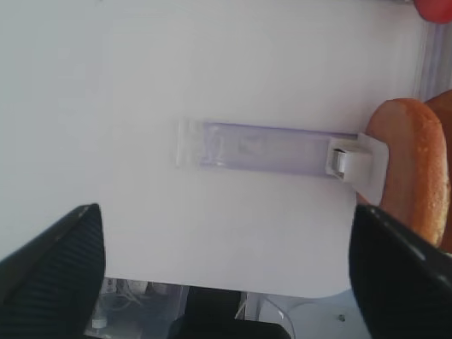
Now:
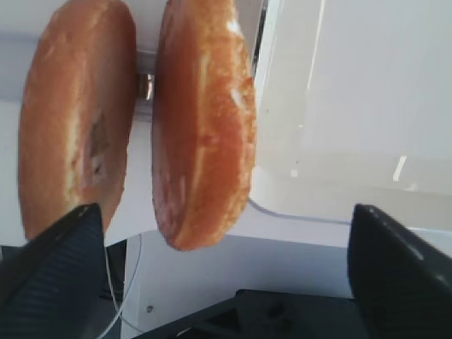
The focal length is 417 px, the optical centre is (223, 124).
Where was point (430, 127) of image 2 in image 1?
out of view
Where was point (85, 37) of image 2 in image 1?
[434, 116]
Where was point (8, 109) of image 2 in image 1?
[284, 181]
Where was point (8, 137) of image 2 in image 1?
[280, 201]
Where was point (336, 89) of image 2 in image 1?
out of view
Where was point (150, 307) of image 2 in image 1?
out of view
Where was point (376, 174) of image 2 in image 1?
out of view
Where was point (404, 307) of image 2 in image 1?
on the gripper
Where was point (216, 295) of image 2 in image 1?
out of view
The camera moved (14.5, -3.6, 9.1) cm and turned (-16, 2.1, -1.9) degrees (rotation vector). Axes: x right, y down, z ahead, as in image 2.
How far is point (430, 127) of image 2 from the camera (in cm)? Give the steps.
Match in image 1: out of view, so can't triangulate
Depth ≈ 22.3 cm
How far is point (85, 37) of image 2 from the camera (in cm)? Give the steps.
Match in image 1: (434, 116)
Lens distortion: small
With the camera's turn undone = (434, 116) rotated by (16, -2.1, 1.9) degrees = (426, 4)
Disparity in x = 426 − 85 = 341 px
Pixels from centre = 426 − 223 = 203 px
Depth = (focal length × move right − pixels from centre × move ahead) / disparity = (417 × 14.5 − 203 × 9.1) / 341 = (6046.5 − 1847.3) / 341 = 4199.2 / 341 = 12.3 cm
